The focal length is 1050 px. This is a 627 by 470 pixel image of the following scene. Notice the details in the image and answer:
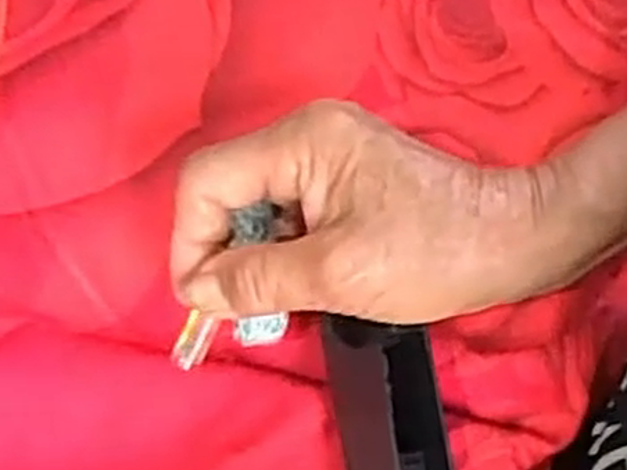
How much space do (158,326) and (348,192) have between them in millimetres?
114

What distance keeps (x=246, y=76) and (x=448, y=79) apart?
0.075m

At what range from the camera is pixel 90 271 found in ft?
1.279

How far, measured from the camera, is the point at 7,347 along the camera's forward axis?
37.6 centimetres

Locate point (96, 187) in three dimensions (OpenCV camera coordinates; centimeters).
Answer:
(-7.6, -1.7, 39.0)

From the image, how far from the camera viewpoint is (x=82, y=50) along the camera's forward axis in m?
0.404

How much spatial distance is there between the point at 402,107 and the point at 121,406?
0.147 m

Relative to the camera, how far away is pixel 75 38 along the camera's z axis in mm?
406

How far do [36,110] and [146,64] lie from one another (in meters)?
0.043

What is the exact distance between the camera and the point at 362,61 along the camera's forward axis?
0.397 meters

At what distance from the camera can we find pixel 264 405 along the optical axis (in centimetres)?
35.7

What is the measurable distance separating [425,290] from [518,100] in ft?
0.384

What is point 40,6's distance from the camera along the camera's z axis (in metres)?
0.414

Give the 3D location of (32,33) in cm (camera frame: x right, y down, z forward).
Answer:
(-10.2, -7.5, 41.1)

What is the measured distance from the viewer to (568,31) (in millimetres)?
396

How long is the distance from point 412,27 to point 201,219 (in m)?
0.125

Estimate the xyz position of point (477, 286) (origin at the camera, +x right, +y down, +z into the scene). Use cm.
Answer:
(4.9, 1.5, 30.7)

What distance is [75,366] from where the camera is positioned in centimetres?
36.9
